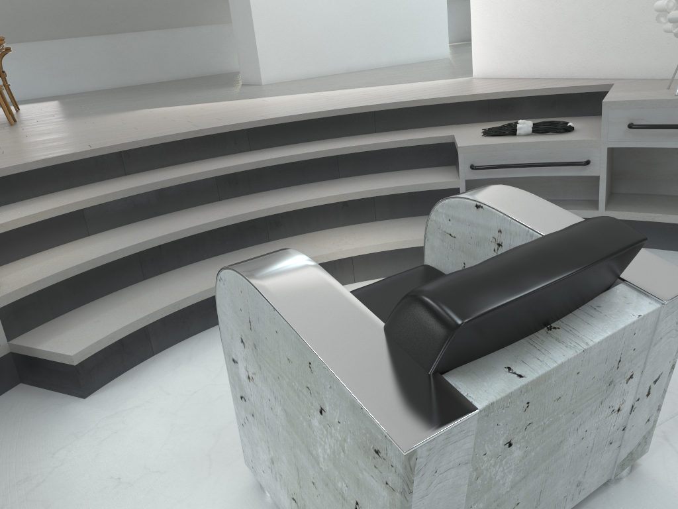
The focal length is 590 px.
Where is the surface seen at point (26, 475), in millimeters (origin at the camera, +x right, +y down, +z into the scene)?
(-904, 690, 1699)

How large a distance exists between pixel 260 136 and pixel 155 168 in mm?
635

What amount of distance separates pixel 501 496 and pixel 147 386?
4.61 feet

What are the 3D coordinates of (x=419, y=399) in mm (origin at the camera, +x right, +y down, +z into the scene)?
(126, 253, 916)

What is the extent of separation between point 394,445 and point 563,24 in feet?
11.6

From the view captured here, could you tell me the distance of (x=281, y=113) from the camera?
3673 millimetres

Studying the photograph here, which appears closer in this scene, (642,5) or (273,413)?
(273,413)

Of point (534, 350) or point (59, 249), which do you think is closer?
point (534, 350)

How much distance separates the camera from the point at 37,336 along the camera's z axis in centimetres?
218

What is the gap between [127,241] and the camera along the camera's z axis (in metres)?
2.61

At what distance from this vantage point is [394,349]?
3.32ft

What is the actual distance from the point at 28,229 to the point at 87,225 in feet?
0.87

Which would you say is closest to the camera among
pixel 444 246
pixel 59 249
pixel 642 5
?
pixel 444 246

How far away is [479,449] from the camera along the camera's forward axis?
37.9 inches

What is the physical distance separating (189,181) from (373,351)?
223 cm

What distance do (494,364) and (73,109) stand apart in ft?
20.7

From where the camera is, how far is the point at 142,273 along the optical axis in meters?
2.60

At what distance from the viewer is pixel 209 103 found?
5.03 meters

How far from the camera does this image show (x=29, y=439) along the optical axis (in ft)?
6.13

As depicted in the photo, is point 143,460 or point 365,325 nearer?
point 365,325

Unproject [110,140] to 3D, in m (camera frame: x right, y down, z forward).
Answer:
(-1.29, -0.55, 3.31)

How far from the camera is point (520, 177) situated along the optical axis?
3.10 m

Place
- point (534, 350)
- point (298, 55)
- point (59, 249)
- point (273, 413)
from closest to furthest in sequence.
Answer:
point (534, 350) < point (273, 413) < point (59, 249) < point (298, 55)
